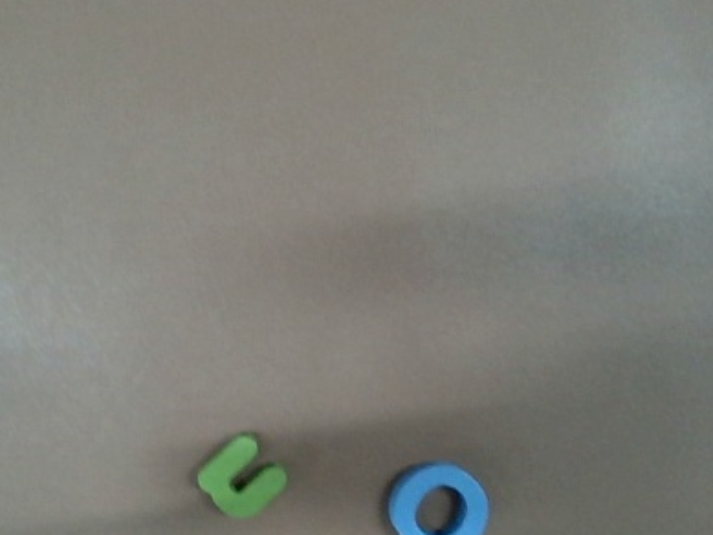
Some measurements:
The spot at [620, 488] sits 255 mm from the camera.
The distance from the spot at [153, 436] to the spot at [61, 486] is 36 mm.
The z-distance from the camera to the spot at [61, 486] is 230 mm.
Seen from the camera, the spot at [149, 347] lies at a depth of 235 mm.
